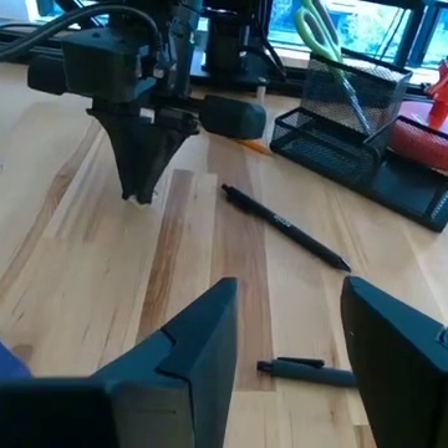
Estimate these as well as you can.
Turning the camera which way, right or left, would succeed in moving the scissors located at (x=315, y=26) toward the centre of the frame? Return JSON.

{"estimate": "right"}

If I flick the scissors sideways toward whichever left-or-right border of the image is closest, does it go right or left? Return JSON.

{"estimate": "right"}

